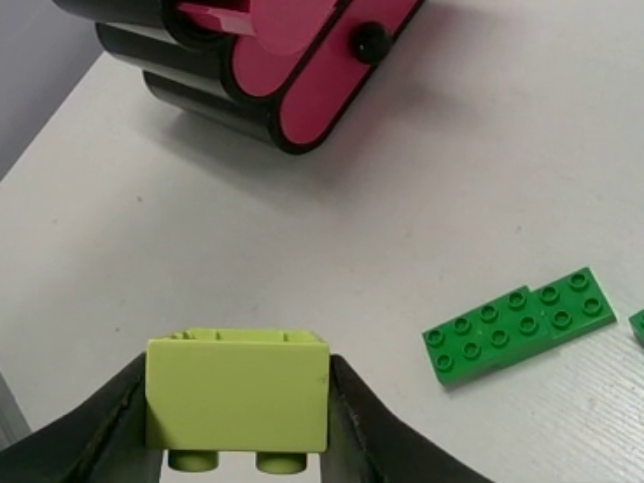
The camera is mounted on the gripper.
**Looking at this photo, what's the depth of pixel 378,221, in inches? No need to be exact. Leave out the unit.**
19

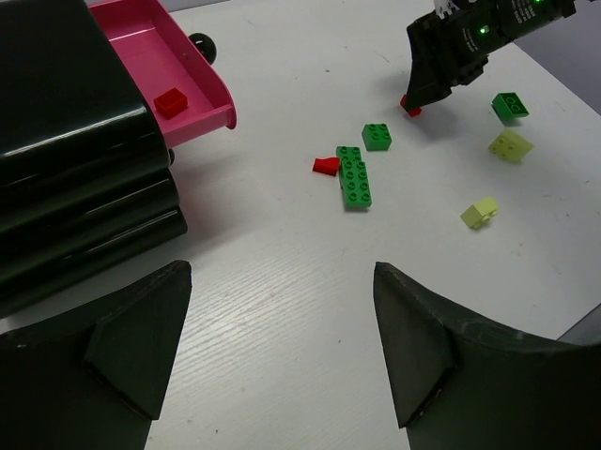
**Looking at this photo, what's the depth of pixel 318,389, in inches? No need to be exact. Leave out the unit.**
14

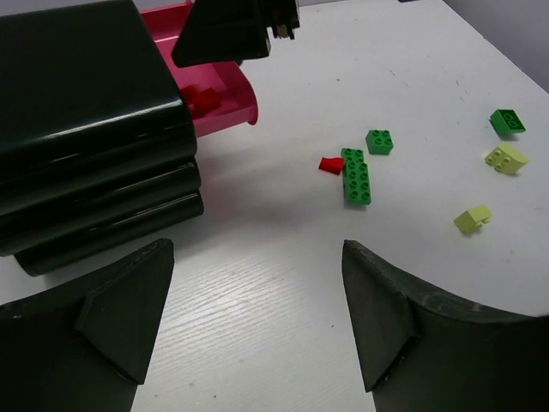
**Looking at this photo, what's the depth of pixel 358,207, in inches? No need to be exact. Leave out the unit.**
18

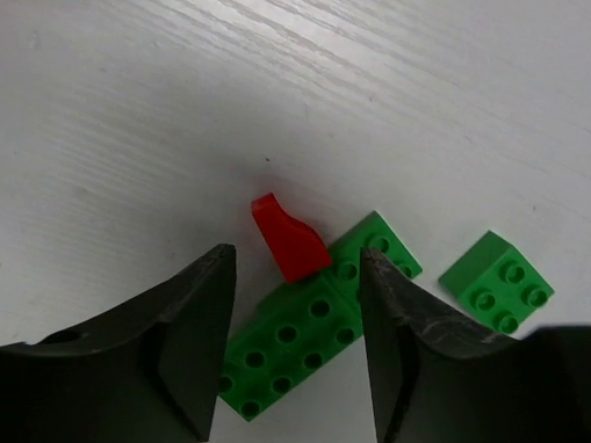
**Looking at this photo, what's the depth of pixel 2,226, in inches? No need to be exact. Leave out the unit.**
7

